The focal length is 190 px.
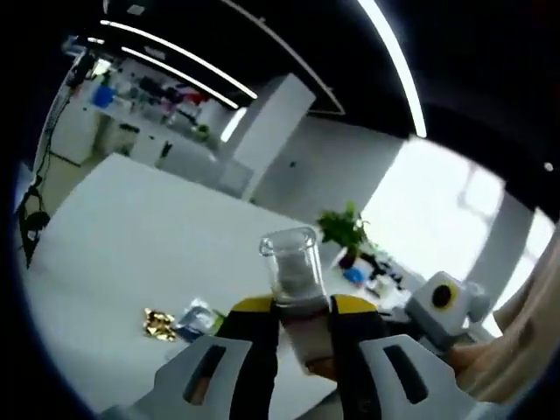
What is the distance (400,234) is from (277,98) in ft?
8.49

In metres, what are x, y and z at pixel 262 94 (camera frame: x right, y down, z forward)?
(-0.564, -1.931, 2.492)

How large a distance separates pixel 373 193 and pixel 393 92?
66.31 inches

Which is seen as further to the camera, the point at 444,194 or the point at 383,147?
the point at 383,147

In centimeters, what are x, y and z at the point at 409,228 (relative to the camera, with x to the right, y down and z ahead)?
(142.3, 17.2, 208.0)

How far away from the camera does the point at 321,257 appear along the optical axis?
1.12m

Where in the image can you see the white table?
(131, 245)

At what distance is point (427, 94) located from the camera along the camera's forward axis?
1.62 metres

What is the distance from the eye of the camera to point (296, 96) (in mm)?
2509

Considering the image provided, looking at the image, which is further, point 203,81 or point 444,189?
point 203,81

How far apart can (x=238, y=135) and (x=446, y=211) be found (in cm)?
312.5

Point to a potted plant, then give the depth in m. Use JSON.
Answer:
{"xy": [346, 232], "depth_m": 1.069}

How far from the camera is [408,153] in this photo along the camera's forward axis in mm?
2243

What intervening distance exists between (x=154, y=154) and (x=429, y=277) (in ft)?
11.74

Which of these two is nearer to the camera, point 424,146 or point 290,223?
point 290,223

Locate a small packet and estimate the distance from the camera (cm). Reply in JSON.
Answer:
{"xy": [196, 317], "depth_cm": 29.8}

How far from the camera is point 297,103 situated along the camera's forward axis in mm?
2590

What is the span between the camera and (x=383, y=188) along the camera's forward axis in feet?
7.81

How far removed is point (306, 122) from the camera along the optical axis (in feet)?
11.38

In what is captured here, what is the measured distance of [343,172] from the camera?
277.6 centimetres
